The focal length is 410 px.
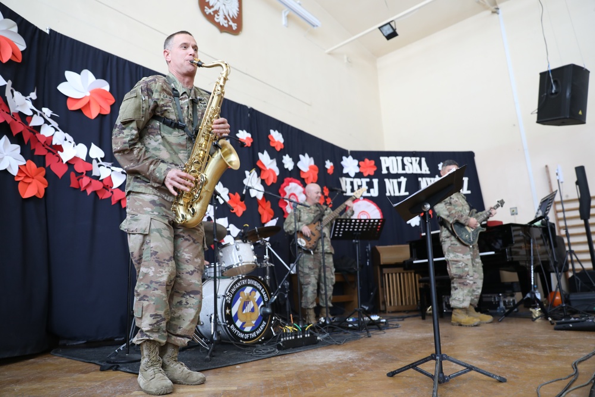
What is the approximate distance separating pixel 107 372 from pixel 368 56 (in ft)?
29.8

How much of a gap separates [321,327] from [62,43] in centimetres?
397

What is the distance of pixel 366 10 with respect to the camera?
28.7ft

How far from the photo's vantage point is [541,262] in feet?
18.5

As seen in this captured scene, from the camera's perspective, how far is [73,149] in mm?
3926

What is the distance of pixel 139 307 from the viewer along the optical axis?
2.17 m

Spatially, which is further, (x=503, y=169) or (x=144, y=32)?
(x=503, y=169)

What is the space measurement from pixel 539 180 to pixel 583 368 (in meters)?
6.20

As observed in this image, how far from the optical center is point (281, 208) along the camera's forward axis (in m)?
6.19

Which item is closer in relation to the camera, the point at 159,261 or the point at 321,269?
the point at 159,261

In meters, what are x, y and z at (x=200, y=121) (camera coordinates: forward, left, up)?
(2.65, 0.62, 0.49)

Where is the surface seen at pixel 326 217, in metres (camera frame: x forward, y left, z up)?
(5.43, -0.39, -0.25)

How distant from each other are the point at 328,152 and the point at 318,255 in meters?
2.63

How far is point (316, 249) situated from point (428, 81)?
5.86 m

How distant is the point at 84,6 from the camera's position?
4516 mm

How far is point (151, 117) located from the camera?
2449 millimetres

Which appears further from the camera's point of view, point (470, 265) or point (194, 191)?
point (470, 265)

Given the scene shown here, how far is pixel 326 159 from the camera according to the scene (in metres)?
7.46

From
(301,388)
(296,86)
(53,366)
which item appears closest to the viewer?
(301,388)

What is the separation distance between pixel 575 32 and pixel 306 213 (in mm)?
6232

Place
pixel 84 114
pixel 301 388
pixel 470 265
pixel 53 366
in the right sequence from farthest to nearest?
pixel 470 265
pixel 84 114
pixel 53 366
pixel 301 388

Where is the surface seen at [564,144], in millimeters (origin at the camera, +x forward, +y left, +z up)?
(7457, -4816, 966)

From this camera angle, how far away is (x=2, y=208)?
331cm
